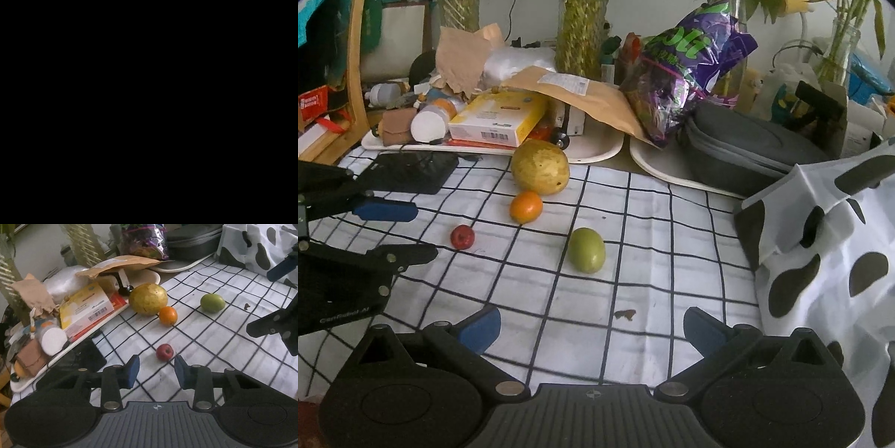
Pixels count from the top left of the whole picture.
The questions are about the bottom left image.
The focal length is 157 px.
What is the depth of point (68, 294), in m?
0.319
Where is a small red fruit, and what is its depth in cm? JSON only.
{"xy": [164, 352], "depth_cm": 19.3}
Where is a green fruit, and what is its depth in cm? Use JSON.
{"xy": [212, 303], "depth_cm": 22.6}
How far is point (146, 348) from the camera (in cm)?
22.2
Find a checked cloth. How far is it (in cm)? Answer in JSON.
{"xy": [221, 342], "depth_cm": 19.6}
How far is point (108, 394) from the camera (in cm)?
6.9
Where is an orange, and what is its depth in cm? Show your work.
Pixel: (168, 315)
Edge pixels: (165, 306), (171, 326)
Apparent size = √((171 - 165)² + (326 - 306)²) = 21 px
Actual size ≈ 3.1 cm
Depth = focal length · actual size / apparent size = 157 · 3.1 / 21 = 23.2 cm
